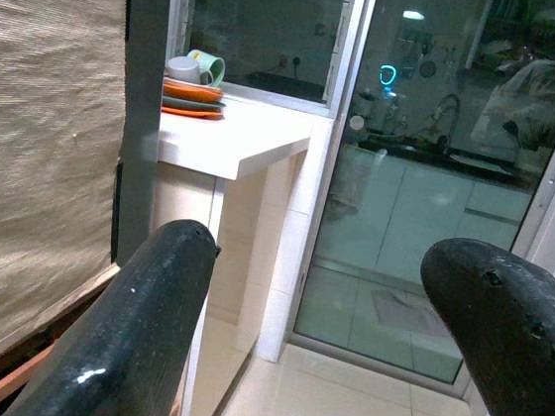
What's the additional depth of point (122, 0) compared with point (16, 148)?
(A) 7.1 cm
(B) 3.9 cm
A
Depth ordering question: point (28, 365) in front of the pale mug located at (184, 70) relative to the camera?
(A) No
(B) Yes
B
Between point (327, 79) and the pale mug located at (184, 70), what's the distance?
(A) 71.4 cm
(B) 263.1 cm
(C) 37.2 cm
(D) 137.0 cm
C
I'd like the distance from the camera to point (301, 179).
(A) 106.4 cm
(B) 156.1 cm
A
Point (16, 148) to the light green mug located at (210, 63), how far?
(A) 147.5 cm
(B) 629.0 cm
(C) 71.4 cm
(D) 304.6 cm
C
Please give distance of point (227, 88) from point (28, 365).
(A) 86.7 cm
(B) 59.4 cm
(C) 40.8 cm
A
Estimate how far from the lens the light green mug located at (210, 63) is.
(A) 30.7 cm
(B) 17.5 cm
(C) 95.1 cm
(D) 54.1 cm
C
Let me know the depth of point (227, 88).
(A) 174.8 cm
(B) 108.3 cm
B
